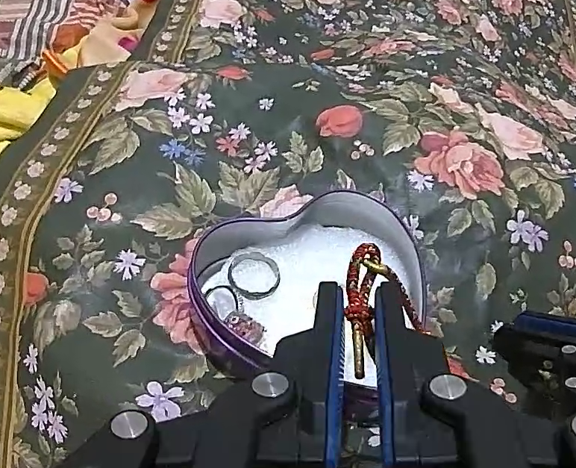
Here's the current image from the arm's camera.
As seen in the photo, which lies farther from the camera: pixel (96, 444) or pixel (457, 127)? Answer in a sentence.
Pixel (457, 127) sits farther back.
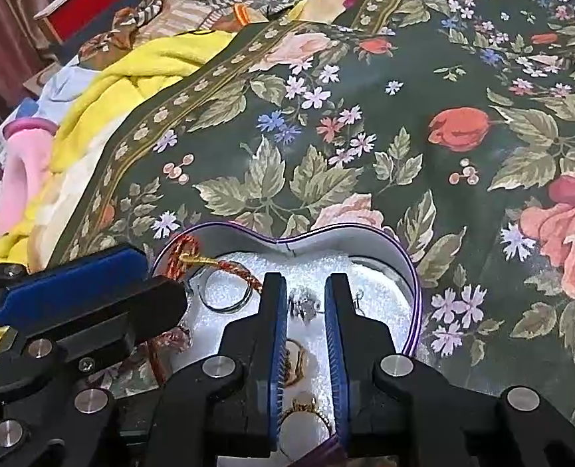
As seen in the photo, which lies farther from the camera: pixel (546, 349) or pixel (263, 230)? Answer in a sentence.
Pixel (263, 230) sits farther back.
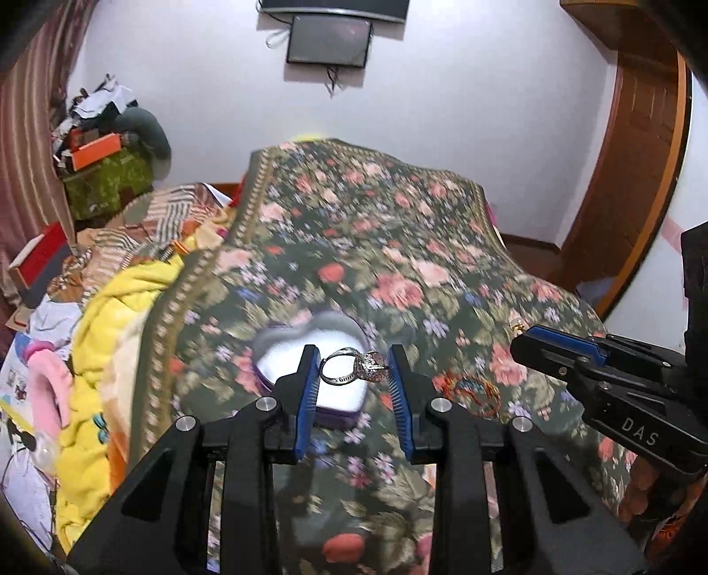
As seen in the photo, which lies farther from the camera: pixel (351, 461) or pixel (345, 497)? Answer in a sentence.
Pixel (351, 461) sits farther back.
